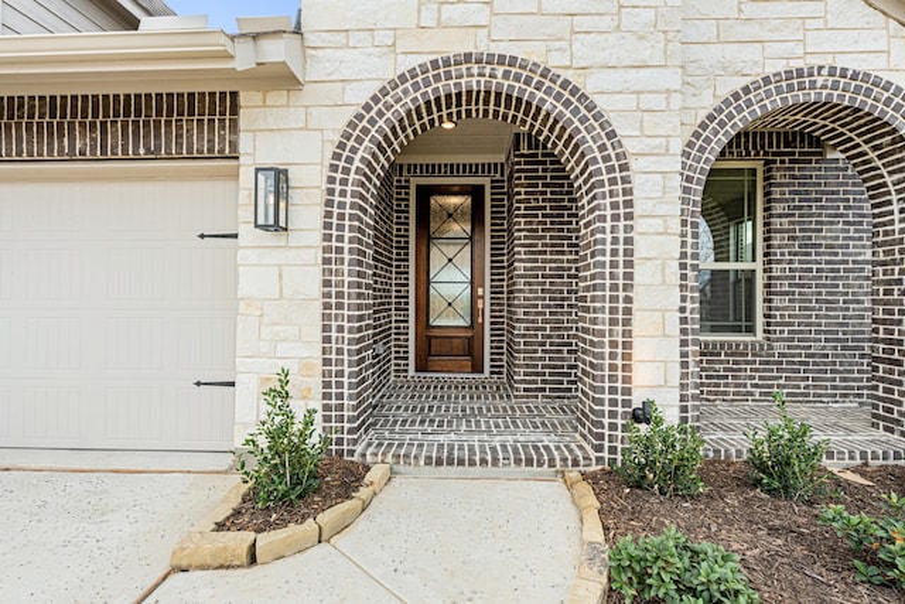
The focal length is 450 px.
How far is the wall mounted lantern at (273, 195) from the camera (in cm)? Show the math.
Edges: (271, 167), (270, 231)
Real size ~ 39.9 cm
Size in the image = sqrt((271 - 270)**2 + (231 - 167)**2) = 64 px
Distance from the camera = focal length * real size / size in the image = 450 * 39.9 / 64 = 280.5 cm
